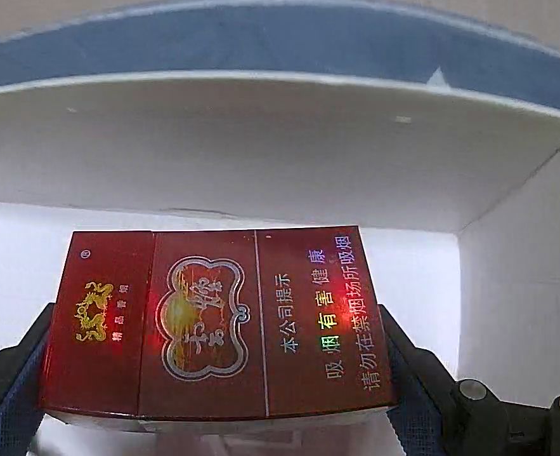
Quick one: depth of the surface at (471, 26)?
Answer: That's 26.8 cm.
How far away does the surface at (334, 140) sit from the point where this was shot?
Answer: Approximately 12.3 cm.
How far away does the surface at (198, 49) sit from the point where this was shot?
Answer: I'd estimate 24.6 cm.
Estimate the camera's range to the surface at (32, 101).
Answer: Around 10.4 cm.
